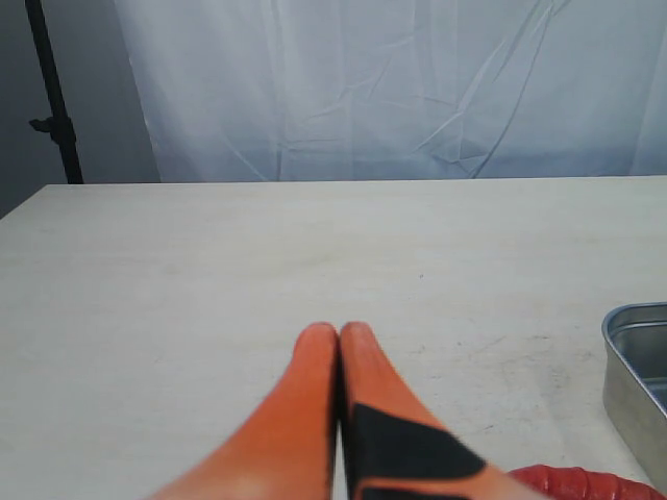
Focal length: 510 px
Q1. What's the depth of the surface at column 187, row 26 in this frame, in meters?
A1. I'd say 0.664 meters.

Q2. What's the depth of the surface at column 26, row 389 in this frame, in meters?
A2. I'd say 0.379 meters.

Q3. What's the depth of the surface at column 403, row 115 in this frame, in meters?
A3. I'd say 0.724 meters.

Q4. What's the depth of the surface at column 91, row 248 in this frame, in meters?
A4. I'd say 0.560 meters.

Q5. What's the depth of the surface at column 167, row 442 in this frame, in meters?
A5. I'd say 0.335 meters.

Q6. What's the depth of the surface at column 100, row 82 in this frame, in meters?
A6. I'd say 0.699 meters.

